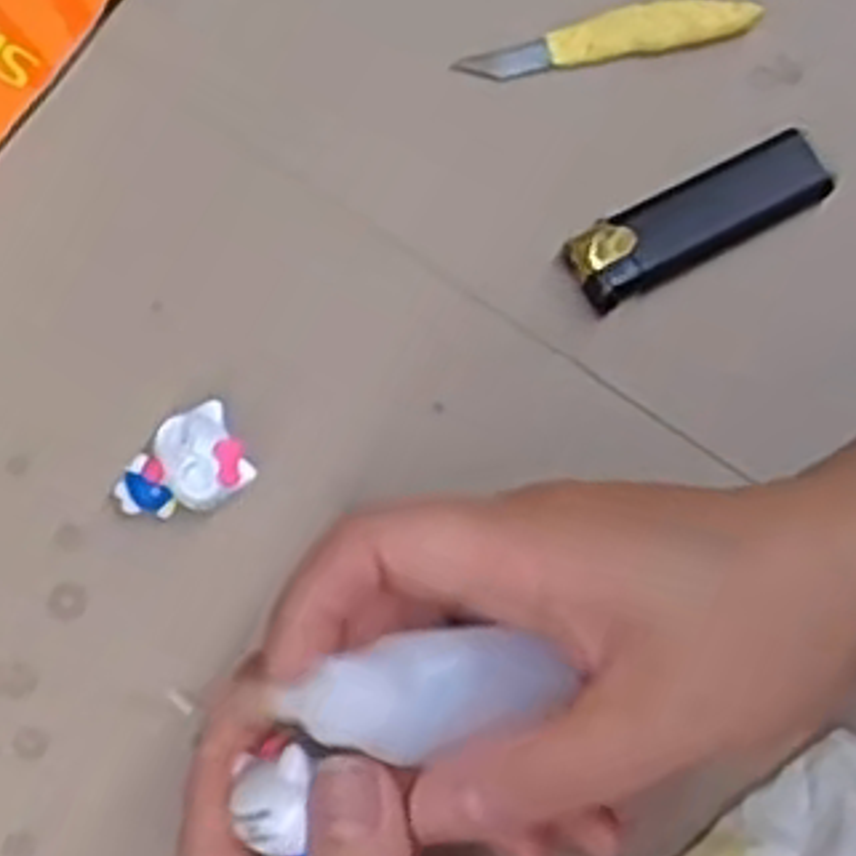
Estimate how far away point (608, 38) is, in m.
0.454
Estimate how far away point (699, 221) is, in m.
0.434
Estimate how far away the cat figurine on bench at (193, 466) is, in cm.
40.8
